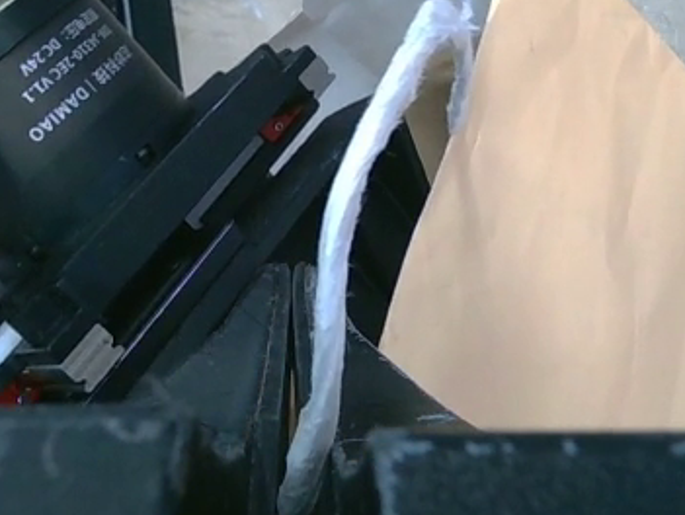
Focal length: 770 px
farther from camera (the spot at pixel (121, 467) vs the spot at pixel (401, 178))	the spot at pixel (401, 178)
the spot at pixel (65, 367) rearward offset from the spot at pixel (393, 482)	3.5 in
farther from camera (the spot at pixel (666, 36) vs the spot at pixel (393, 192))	the spot at pixel (666, 36)
